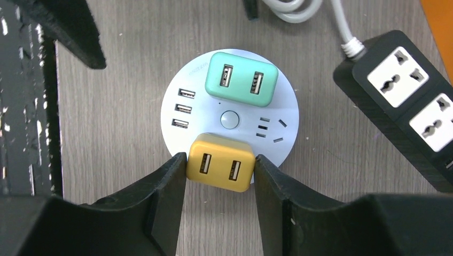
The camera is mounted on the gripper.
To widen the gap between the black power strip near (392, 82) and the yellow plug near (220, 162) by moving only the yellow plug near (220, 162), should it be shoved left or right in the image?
left
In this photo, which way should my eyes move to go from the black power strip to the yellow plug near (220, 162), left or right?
left
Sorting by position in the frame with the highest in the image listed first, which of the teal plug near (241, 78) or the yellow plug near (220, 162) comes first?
the teal plug
